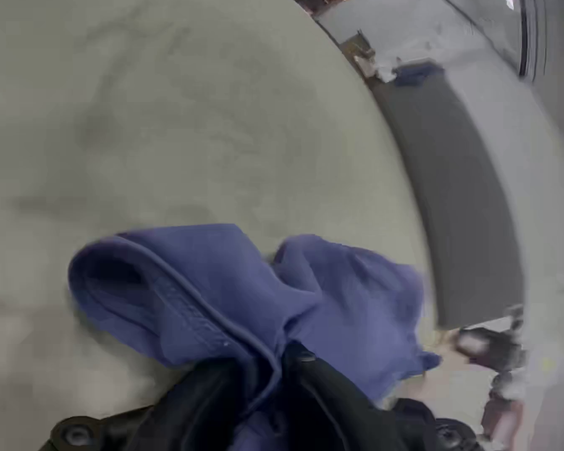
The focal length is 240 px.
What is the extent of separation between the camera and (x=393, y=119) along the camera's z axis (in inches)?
50.58

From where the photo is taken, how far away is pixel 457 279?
91.8cm

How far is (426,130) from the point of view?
1.128 meters

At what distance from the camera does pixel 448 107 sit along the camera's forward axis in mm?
1035

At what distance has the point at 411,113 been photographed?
3.933 feet

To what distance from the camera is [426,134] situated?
112.6 centimetres

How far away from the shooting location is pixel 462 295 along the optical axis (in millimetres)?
883

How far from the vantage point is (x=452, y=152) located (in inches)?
39.91

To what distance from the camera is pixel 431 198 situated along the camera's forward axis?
1079 millimetres
